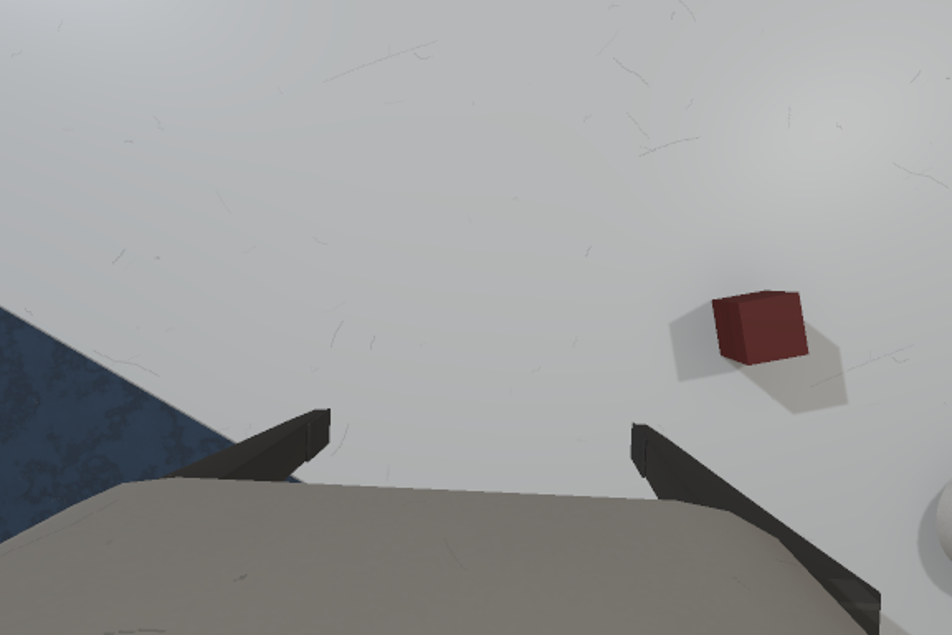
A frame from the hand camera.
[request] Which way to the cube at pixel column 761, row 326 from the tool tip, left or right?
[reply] right
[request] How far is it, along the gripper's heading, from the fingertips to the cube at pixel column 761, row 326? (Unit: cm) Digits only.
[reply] 9.6
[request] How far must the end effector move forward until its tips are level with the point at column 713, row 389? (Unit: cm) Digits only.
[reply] 12.5
